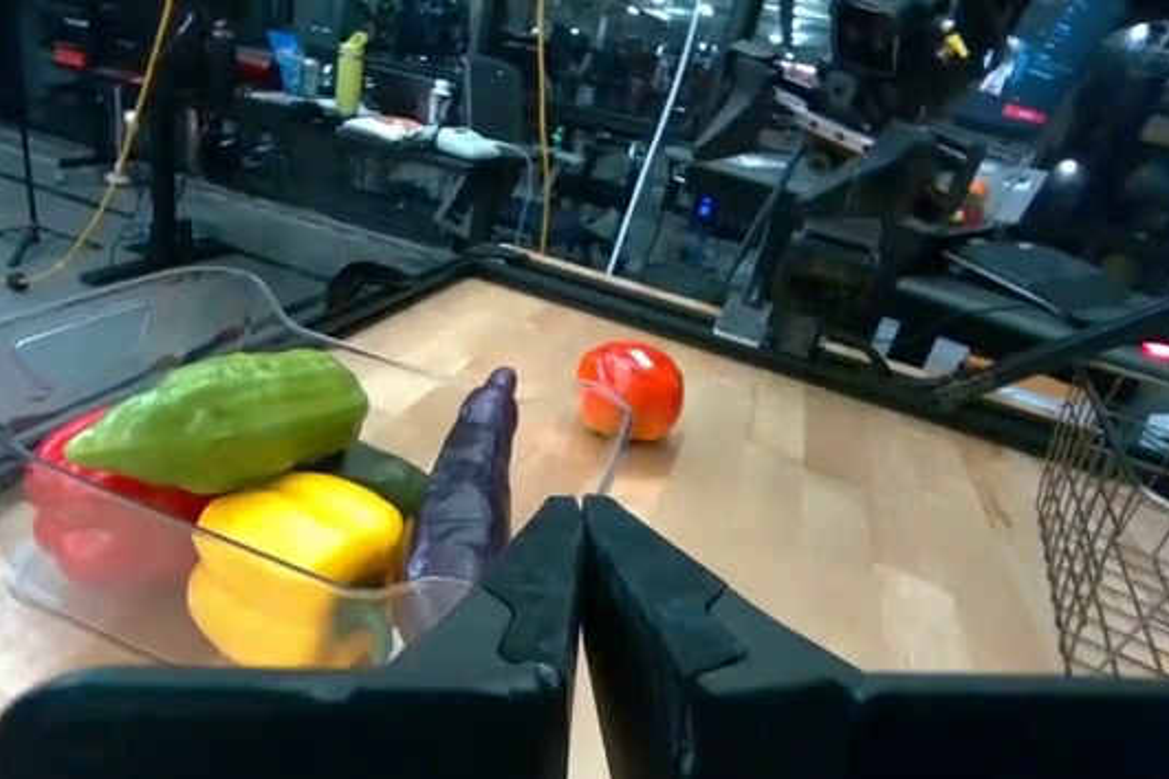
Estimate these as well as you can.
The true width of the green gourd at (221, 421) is 49 mm.
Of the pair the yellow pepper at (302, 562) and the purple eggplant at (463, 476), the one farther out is the purple eggplant.
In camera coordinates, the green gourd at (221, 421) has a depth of 253 mm.
